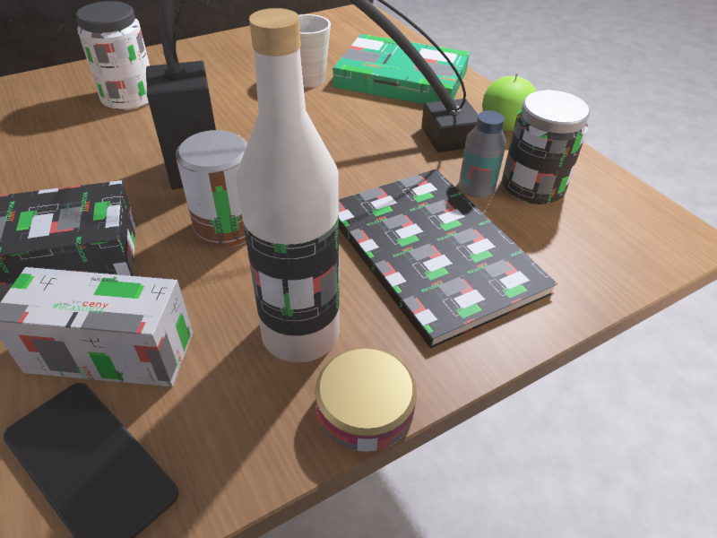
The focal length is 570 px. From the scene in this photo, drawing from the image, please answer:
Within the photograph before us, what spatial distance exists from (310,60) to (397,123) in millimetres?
169

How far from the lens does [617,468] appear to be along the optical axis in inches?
48.19

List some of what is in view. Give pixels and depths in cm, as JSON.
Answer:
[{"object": "box", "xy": [395, 71], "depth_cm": 87.5}, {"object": "book", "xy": [440, 255], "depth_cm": 61.6}, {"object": "jar", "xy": [115, 53], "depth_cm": 77.8}]

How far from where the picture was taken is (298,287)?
1.511ft

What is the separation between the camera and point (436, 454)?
1239 mm

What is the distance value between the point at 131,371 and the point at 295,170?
0.245m

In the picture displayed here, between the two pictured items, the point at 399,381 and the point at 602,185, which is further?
the point at 602,185

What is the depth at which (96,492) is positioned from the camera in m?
0.435

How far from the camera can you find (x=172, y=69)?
63.7 cm

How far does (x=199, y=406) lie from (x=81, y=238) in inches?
8.18

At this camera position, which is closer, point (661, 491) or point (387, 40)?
point (387, 40)

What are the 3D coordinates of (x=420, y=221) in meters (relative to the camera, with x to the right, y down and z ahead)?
(0.071, -0.055, 0.656)

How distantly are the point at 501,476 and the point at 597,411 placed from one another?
29.6 cm

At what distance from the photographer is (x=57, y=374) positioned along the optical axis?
1.687ft

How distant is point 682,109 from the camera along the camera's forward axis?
230.1cm

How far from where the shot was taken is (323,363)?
1.747ft

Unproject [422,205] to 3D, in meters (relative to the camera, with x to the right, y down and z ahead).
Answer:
(0.076, -0.075, 0.675)

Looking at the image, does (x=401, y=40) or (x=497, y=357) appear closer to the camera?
(x=497, y=357)
